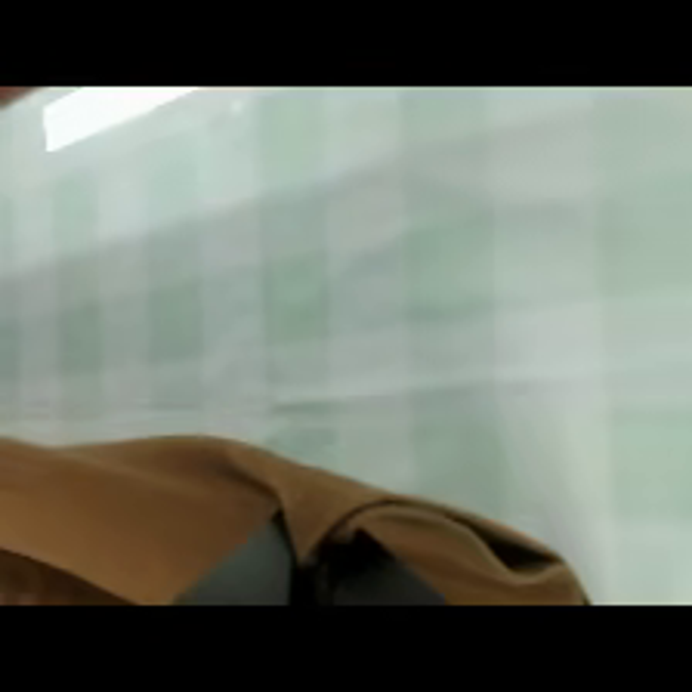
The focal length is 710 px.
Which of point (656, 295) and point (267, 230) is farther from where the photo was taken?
point (267, 230)

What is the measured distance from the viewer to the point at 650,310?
0.26m

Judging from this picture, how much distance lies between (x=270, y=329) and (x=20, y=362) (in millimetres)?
199

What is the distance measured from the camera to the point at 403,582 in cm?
14.0

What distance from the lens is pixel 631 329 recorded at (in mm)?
258

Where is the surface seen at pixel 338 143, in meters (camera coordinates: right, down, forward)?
(0.017, -0.111, 0.326)

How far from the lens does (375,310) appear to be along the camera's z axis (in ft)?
1.03

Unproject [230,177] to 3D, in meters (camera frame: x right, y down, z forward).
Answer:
(-0.036, -0.105, 0.361)

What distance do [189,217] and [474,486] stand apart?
7.98 inches

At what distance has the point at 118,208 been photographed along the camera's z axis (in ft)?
1.33

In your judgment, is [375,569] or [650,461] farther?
[650,461]

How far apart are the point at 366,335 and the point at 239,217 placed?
0.312ft

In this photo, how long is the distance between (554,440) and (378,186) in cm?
13.3

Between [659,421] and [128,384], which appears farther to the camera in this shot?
[128,384]

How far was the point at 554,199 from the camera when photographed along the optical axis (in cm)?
27.3

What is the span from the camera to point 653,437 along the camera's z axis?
0.835 ft

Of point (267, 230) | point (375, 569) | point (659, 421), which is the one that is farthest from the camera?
point (267, 230)

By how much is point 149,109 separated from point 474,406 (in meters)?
0.24

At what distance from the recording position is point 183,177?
0.38m

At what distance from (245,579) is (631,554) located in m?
0.18

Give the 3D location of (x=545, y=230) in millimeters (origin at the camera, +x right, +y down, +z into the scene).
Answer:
(95, -60, 275)

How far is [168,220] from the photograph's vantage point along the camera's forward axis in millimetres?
385

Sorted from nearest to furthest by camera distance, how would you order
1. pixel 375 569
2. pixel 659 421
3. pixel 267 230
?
pixel 375 569, pixel 659 421, pixel 267 230
